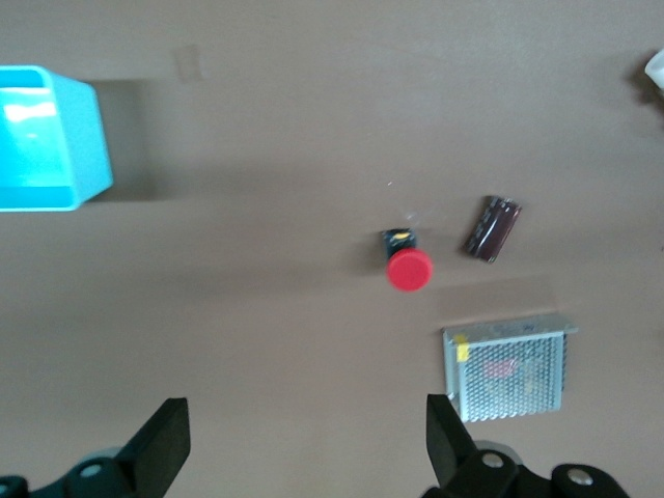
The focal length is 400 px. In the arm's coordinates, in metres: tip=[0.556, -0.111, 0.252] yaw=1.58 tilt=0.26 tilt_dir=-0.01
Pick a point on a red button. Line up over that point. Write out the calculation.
Red button: at (409, 267)
Going straight down, the gripper lands at: (325, 229)
Error right in the picture: about 0.073 m
Error up in the picture: about -0.012 m
Picture right, in the arm's axes = (cos(yaw), sin(yaw)) = (cos(1.58), sin(1.58)) = (-0.009, 1.000)
Picture up, in the arm's axes = (-sin(yaw), cos(yaw)) = (-1.000, -0.009)
Move = error right * picture right + error up * picture up = 0.073 * (-0.009, 1.000) + (-0.012) * (-1.000, -0.009) = (0.011, 0.073) m
Goal = tip + move = (0.556, -0.111) + (0.011, 0.073) = (0.567, -0.038) m
Length of the move = sqrt(0.011^2 + 0.073^2) = 0.074 m
Lined up before moving (within 0.02 m)? 0.074 >= 0.02, so no
